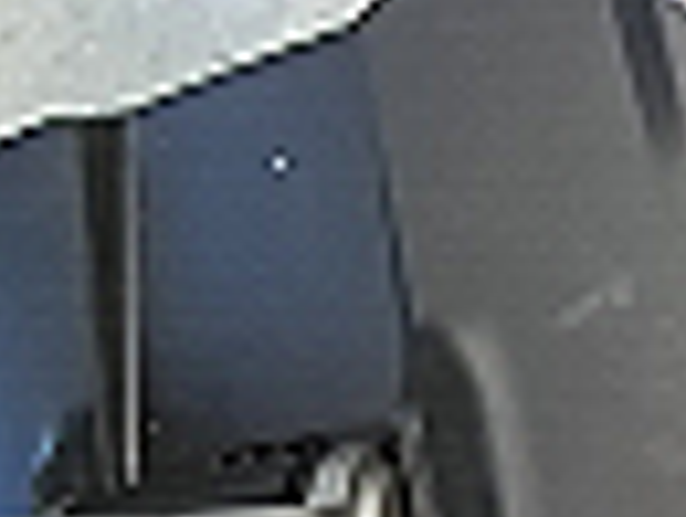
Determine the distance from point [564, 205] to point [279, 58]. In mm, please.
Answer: 190 mm
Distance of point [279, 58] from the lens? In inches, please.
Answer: 21.9 in
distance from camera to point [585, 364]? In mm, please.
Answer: 453 mm
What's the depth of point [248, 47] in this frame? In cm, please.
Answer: 82.0 cm
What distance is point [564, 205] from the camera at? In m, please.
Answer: 0.473 m
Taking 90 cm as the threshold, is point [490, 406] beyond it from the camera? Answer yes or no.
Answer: no
